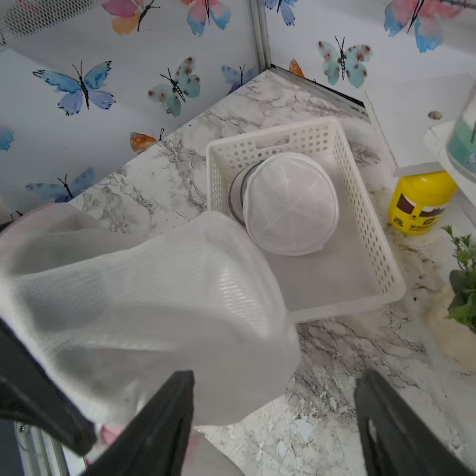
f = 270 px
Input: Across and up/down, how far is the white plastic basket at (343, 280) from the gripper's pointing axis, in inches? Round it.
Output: Right 5 in, down 6 in
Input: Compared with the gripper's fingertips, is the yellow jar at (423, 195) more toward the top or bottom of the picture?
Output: Top
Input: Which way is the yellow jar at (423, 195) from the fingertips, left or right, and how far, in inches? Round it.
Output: Right 8 in
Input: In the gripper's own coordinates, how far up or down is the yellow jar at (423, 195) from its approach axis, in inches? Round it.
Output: Down 1 in
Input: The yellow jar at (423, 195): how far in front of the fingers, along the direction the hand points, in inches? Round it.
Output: 11 in
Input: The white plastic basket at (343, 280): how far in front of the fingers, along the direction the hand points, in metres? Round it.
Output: 0.28 m
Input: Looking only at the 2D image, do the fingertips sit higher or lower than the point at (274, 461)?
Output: Higher
